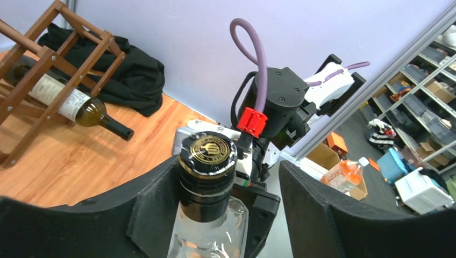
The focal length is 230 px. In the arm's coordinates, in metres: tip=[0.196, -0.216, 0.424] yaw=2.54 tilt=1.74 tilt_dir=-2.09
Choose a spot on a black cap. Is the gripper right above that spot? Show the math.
Black cap: at (207, 152)
Spot straight below the gripper: below the image
Offset right in the image ~ -0.021 m
Offset up in the image ~ -0.018 m, ignoring height (the point only appears above the landing spot because of the viewpoint)
Image right, in the arm's axes = (cos(yaw), sin(yaw)) = (cos(2.54), sin(2.54)) = (-0.824, 0.566)
Image up, in the arm's axes = (-sin(yaw), cos(yaw)) = (-0.566, -0.824)
Move = offset right * image right + offset up * image up = -0.021 * (-0.824, 0.566) + (-0.018) * (-0.566, -0.824) = (0.027, 0.003) m
New position = tip + move = (0.196, -0.216) + (0.027, 0.003) = (0.223, -0.213) m
Length of the move = sqrt(0.027**2 + 0.003**2) = 0.027 m
Lined up (within 0.02 m)? 0.027 >= 0.02, so no
